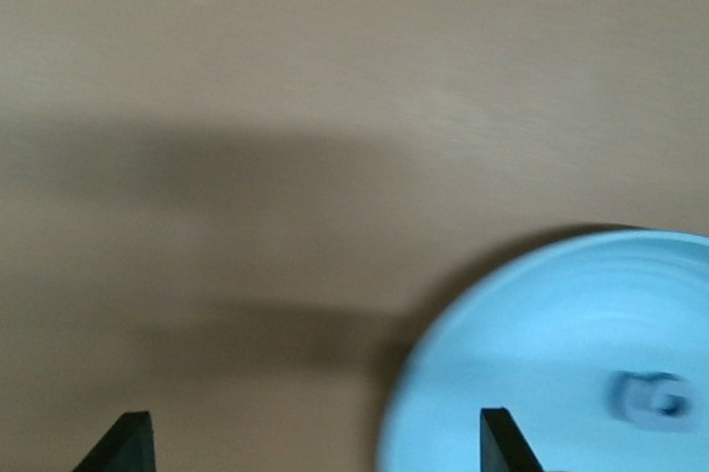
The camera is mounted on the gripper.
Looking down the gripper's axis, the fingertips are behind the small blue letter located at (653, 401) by 6.4cm.
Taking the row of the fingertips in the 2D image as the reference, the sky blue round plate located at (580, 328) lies above it.
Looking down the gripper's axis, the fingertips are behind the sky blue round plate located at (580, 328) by 6.9cm.
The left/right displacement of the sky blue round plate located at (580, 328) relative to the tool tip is 10.7cm right.
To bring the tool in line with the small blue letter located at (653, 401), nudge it right.
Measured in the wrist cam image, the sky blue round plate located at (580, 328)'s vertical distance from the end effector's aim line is 0.4cm up.
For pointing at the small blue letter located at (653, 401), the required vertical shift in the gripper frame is down.
